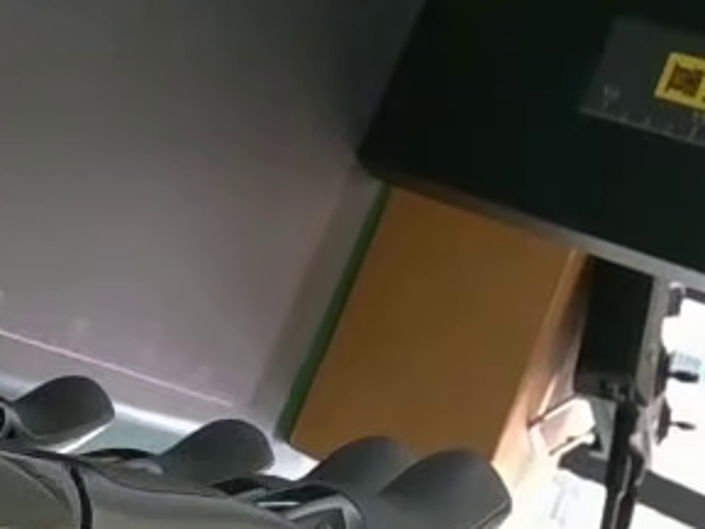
The distance between the lens and the point at [562, 96] is 48cm.
The distance between the lens and the point at [657, 76] is 46cm.
The distance between the lens and the point at [89, 52] is 31cm.
The distance between the lens and the point at [332, 159] is 48cm.
The distance between the lens and the point at [489, 274] is 61cm.
The distance between the lens and the point at [225, 354] is 45cm.
As the crow flies, the point at [562, 96] to the point at [332, 159] is 11cm.
Relative to the camera, the point at [518, 115] sits at a depth of 48cm.
